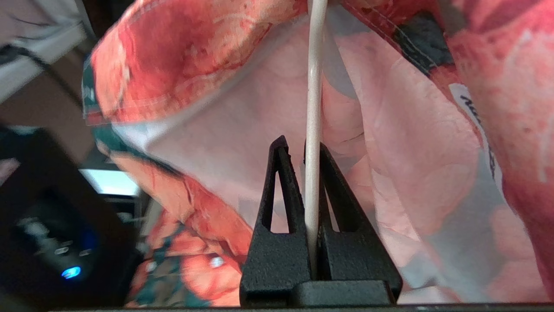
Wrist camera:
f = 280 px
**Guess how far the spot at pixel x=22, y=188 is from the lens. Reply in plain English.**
Looks like 0.281 metres.

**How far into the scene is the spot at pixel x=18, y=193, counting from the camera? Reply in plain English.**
About 0.278 metres.

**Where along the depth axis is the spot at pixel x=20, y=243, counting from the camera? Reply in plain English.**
Somewhere near 0.286 metres.

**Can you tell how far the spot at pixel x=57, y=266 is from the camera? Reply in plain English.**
I'd estimate 0.332 metres.

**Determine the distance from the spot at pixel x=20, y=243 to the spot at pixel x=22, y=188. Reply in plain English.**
Best guess: 0.058 metres.

